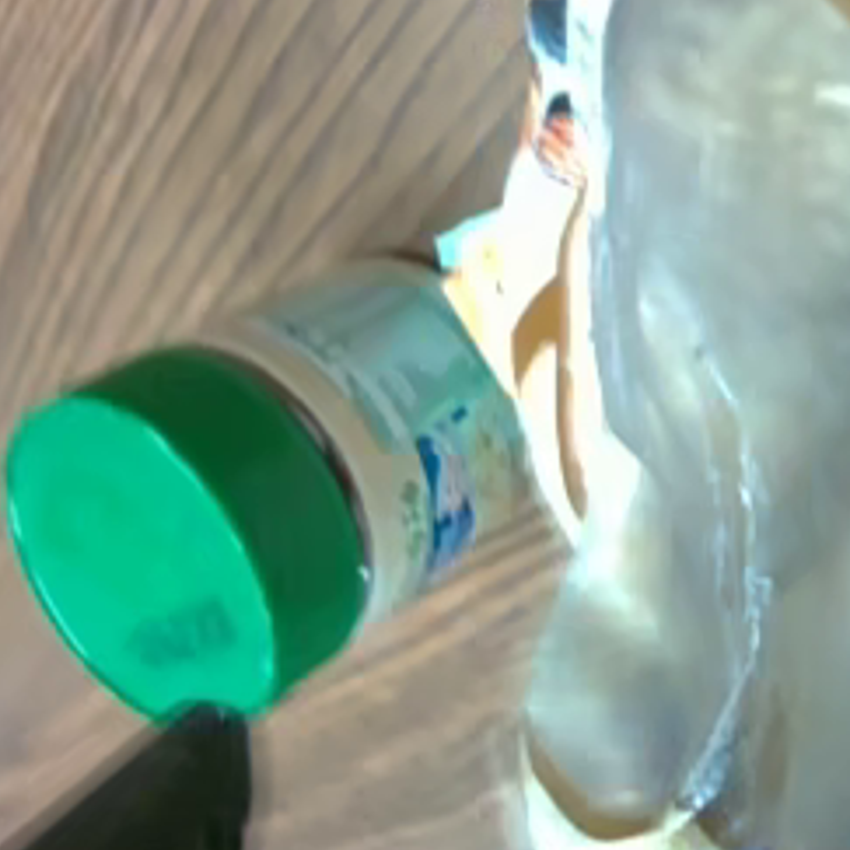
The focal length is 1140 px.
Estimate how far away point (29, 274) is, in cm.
32.0
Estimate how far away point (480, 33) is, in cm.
21.8
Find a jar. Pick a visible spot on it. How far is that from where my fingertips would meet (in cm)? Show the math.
Where the fingertips would meet: at (574, 770), depth: about 9.5 cm
Jar: at (257, 484), depth: about 18.0 cm
Ahead = object depth - fingertip depth = 18.0 - 9.5 = 8.5 cm
Right of the fingertips: about -5.1 cm
Down from the fingertips: about -1.4 cm
Straight-line distance = sqrt(ahead^2 + right^2 + down^2) = sqrt(8.5^2 + (-5.1)^2 + (-1.4)^2) = 10.0 cm
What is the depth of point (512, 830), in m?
0.299
